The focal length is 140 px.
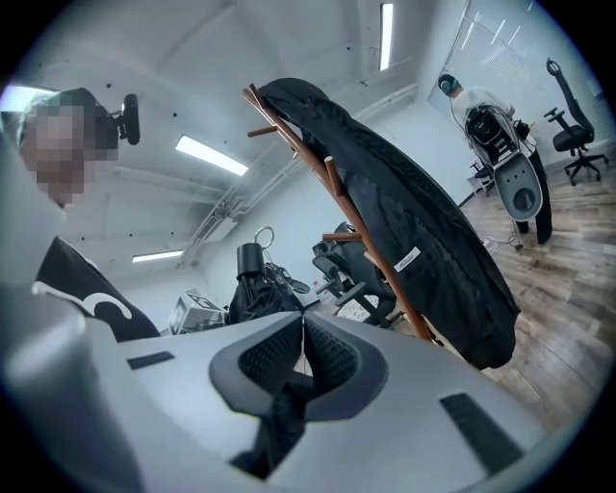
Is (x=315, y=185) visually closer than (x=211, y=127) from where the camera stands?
No

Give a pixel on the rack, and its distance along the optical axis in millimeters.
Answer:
(365, 238), 318 millimeters

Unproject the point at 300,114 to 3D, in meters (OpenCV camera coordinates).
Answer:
(-0.019, -0.343, 0.309)

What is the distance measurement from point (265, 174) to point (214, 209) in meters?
1.408

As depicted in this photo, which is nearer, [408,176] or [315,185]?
[408,176]

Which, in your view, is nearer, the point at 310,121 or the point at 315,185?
the point at 310,121

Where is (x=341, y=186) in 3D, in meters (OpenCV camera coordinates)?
(0.075, -0.129, 0.309)

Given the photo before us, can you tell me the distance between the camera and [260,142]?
8.751 feet

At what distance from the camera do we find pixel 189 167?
2058mm

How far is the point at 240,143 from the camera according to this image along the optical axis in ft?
8.061

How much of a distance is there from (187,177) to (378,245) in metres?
3.399

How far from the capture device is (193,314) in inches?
6.30

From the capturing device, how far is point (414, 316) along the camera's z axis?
11.57 inches

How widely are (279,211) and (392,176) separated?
11.310 ft

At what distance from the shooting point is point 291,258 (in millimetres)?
3487

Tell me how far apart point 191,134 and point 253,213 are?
7.588ft

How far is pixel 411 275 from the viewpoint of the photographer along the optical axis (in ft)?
0.785

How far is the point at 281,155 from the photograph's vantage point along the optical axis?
2.901 meters
